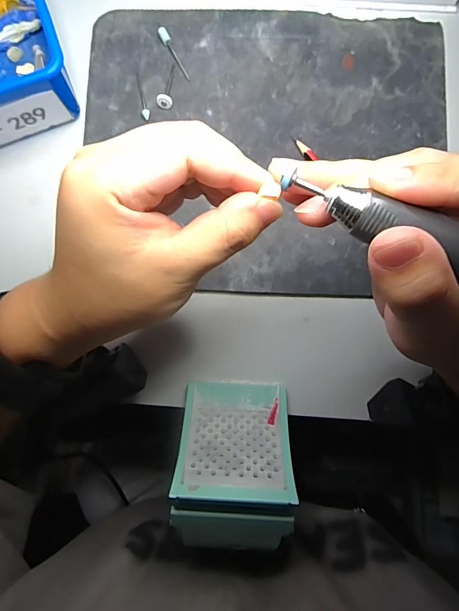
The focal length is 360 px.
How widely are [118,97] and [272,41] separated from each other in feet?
0.457

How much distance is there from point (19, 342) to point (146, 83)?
0.242m

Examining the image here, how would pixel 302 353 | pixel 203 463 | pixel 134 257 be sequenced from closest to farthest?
pixel 134 257, pixel 203 463, pixel 302 353

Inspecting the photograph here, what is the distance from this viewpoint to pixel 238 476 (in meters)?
0.230

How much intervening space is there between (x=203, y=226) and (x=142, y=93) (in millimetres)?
214

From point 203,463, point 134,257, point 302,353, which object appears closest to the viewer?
point 134,257

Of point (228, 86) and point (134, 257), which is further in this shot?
point (228, 86)

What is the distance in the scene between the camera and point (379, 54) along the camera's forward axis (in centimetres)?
30.5

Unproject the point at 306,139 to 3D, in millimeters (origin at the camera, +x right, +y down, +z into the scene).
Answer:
(63, -137, 298)

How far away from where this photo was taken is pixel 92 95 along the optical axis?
303mm

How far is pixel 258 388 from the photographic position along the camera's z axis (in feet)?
0.910

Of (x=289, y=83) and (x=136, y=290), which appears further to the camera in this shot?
(x=289, y=83)

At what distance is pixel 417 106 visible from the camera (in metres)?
0.302

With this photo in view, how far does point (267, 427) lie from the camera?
0.850ft

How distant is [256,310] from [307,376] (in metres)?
0.065

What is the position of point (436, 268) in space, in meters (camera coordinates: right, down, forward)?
(0.067, -0.012, 0.118)

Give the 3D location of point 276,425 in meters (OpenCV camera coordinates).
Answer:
(0.034, 0.086, 0.260)

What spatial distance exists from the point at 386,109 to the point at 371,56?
48 millimetres

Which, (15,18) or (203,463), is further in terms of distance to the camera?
(15,18)

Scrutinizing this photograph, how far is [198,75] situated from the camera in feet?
0.998

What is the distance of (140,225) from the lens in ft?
0.490

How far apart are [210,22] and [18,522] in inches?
18.23

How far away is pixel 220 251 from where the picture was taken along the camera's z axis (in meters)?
0.159
